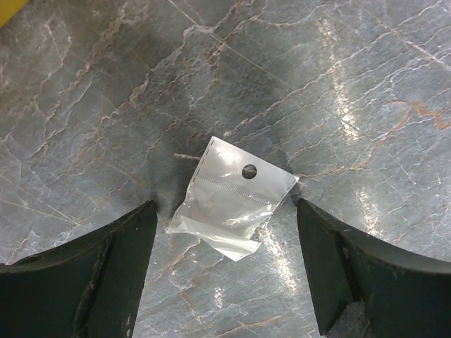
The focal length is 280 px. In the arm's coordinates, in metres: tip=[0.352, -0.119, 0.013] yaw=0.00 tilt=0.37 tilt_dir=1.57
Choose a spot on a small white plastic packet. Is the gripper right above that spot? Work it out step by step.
Small white plastic packet: at (237, 189)
Going straight down, the gripper lands at: (225, 205)
Error right in the picture: about 0.006 m
Error up in the picture: about 0.012 m
Picture right, in the arm's axes = (cos(yaw), sin(yaw)) = (cos(0.00), sin(0.00)) = (1.000, 0.000)
Picture up, in the arm's axes = (-sin(yaw), cos(yaw)) = (0.000, 1.000)
Move = error right * picture right + error up * picture up = 0.006 * (1.000, 0.000) + 0.012 * (0.000, 1.000) = (0.006, 0.012) m
New position = tip + move = (0.352, -0.119) + (0.006, 0.012) = (0.358, -0.107) m
Distance to move = sqrt(0.006^2 + 0.012^2) = 0.013 m
Lined up (within 0.02 m)? 0.013 < 0.02, so yes
